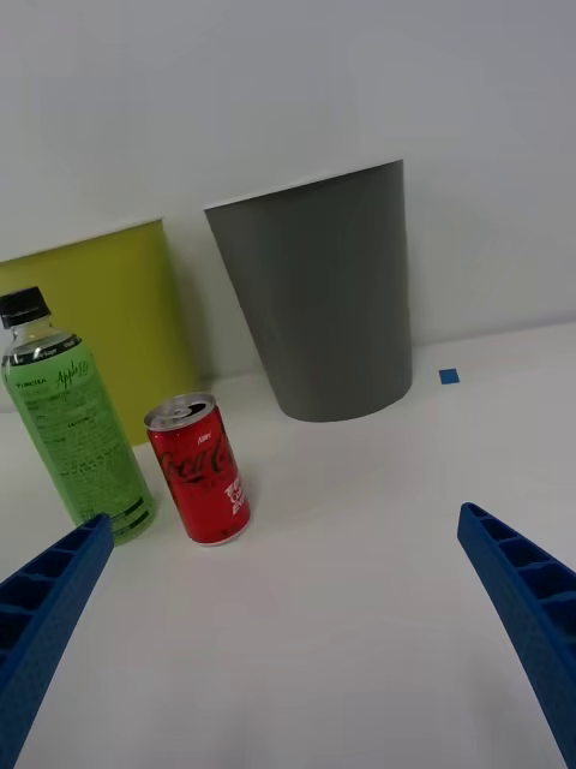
Planning a pinch grasp on the small red can: how wide is it? Tell me briefly.

Edge to edge, the small red can spans 49 millimeters.

Quick check: width of the gray bin? Tell me briefly.

For the gray bin, the width is 162 millimeters.

Give the true size of the small red can along its longest axis. Tell me briefly.

The longest visible dimension of the small red can is 112 millimeters.

